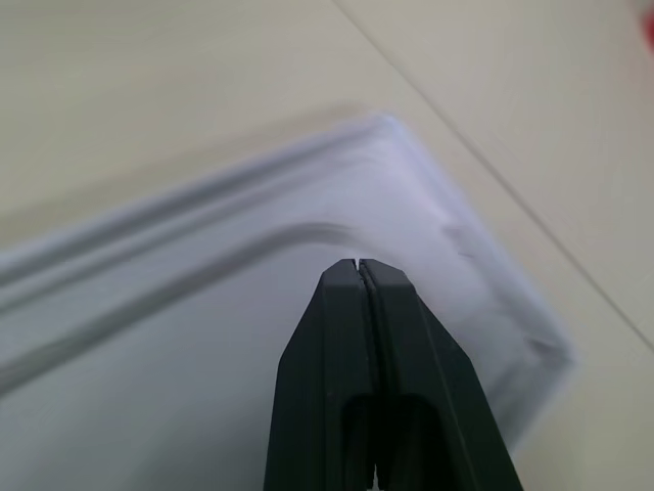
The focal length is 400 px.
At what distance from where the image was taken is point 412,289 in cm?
7.6

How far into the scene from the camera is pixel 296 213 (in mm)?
126

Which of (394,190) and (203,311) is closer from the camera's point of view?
(203,311)

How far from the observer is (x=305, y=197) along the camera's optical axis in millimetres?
130

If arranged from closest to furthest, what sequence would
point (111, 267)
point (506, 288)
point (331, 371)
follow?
point (331, 371) < point (111, 267) < point (506, 288)

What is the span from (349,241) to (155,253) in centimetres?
5.7

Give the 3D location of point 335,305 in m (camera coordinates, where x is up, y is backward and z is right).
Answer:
(-0.011, -0.071, 0.002)

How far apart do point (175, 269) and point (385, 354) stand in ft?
0.211

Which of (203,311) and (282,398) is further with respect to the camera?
(203,311)

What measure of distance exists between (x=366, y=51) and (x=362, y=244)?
0.343ft

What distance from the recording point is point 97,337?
9.3cm

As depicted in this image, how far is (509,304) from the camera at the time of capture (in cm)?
13.3

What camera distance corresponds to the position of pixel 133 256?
103 mm

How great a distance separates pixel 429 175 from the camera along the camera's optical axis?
0.156 meters

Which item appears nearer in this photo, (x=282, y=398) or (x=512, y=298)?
(x=282, y=398)

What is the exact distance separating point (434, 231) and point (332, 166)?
4.3cm

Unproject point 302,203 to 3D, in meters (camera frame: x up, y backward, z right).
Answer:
(0.013, -0.129, -0.006)

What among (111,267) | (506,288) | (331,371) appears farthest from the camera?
(506,288)

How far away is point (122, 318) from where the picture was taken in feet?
0.316

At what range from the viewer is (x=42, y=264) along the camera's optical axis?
95mm

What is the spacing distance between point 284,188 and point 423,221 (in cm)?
5.1

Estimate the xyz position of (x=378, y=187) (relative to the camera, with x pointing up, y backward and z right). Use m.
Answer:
(0.020, -0.143, 0.020)
